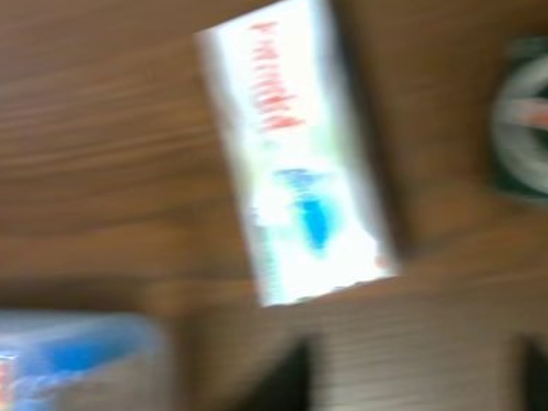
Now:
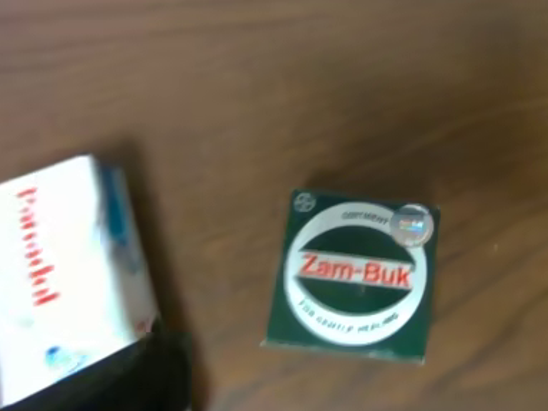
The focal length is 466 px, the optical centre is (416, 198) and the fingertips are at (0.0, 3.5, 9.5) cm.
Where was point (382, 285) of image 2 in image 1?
out of view
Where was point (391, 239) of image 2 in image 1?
out of view
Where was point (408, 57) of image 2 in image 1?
out of view
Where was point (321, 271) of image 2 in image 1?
[543, 120]
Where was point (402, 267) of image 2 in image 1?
out of view
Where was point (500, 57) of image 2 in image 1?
out of view
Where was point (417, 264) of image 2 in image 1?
out of view
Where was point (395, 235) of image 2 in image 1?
out of view
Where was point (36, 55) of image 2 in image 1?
out of view
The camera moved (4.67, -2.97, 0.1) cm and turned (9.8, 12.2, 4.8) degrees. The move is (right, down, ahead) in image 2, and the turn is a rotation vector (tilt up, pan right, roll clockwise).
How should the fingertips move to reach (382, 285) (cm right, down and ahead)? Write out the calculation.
Match in image 1: out of view, so can't triangulate
Estimated depth ≈ 18.1 cm
Right of the camera = (x - centre x) * depth / focal length = (382 - 416) * 18.1 / 466 = -1.3 cm
Down from the camera = (y - centre y) * depth / focal length = (285 - 198) * 18.1 / 466 = 3.4 cm
From the fingertips = (right, down, depth) - fingertips = (-1.3, 3.4, 18.1) - (0.0, 3.5, 9.5) = (-1.3, -0.1, 8.6) cm
Would the fingertips close on that exact spot? no
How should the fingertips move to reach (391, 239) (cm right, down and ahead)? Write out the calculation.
Match in image 1: out of view, so can't triangulate
Estimated depth ≈ 18.6 cm
Right of the camera = (x - centre x) * depth / focal length = (391 - 416) * 18.6 / 466 = -1.0 cm
Down from the camera = (y - centre y) * depth / focal length = (239 - 198) * 18.6 / 466 = 1.6 cm
From the fingertips = (right, down, depth) - fingertips = (-1.0, 1.6, 18.6) - (0.0, 3.5, 9.5) = (-1.0, -1.9, 9.1) cm
Would the fingertips close on that exact spot? no
